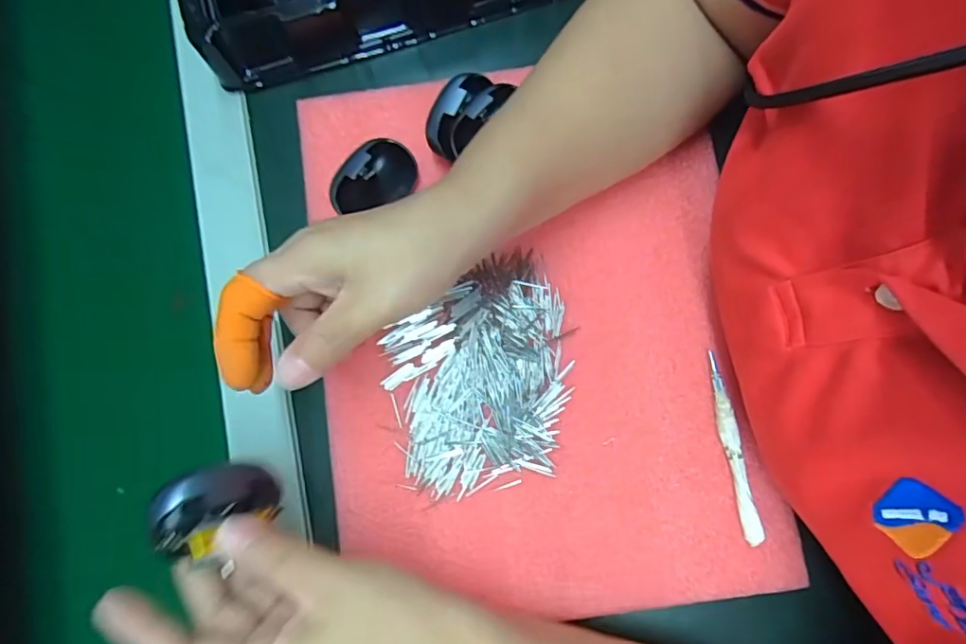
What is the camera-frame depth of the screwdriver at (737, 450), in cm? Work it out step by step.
Opposite edges: (708, 350), (756, 547)
Actual size parallel to the image plane ≈ 11.7 cm
Apparent size = √((756 − 708)² + (547 − 350)²) = 203 px
Focal length ≈ 540 px
Distance = focal length × actual size / apparent size = 540 × 11.7 / 203 = 31.1 cm
